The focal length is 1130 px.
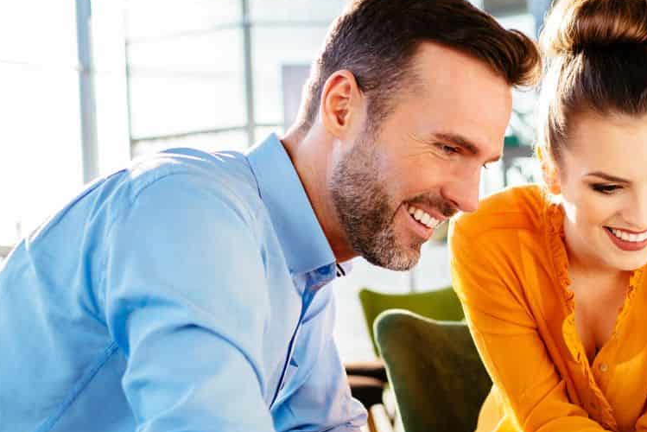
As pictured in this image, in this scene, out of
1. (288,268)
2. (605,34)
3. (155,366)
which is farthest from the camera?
(605,34)

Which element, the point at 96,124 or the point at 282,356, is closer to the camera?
the point at 282,356

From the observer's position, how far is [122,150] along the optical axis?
29.1 feet

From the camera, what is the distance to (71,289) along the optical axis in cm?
116

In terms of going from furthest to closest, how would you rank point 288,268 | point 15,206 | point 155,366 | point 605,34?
point 15,206
point 605,34
point 288,268
point 155,366

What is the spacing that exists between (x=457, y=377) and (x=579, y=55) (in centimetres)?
69

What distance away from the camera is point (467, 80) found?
1.41 meters

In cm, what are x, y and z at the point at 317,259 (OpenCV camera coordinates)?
(-1, 5, 139)

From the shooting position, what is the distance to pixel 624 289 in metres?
1.92

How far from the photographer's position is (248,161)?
4.47 ft

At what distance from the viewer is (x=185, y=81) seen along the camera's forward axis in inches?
348

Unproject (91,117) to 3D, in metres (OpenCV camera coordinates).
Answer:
(-1.73, -0.73, 8.64)

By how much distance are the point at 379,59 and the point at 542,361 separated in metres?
0.63

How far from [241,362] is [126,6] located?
821cm

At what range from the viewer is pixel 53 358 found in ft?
3.81

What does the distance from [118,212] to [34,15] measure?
303 inches

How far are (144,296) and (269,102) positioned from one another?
7843 millimetres

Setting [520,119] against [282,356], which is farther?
[520,119]

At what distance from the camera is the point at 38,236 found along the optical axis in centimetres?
123

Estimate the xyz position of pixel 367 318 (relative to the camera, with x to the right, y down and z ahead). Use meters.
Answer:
(0.15, 0.34, 3.77)

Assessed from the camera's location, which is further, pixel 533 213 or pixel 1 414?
pixel 533 213

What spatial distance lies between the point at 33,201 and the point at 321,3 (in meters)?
2.71

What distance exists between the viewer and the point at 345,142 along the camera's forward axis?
1.42 metres
